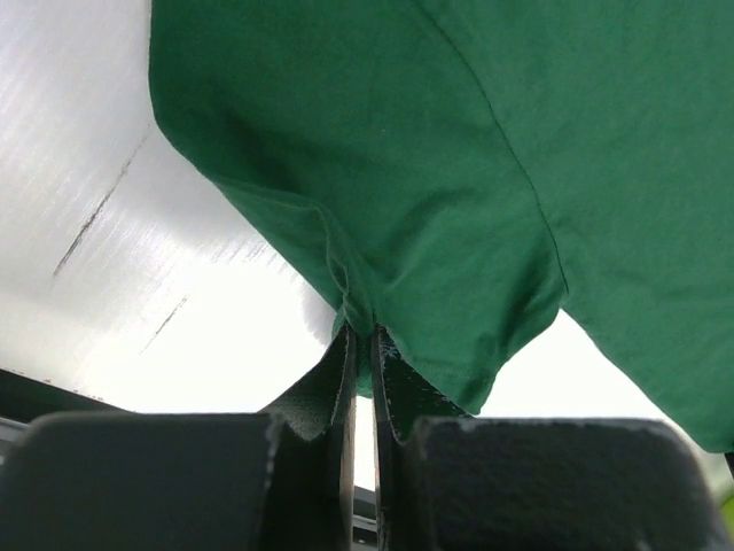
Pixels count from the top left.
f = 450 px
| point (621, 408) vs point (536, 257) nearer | point (536, 257) |
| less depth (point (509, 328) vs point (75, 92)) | point (75, 92) |
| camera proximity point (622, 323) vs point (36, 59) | point (36, 59) |
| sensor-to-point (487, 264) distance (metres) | 0.21 |
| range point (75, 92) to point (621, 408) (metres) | 0.34 |
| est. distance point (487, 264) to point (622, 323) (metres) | 0.11 |
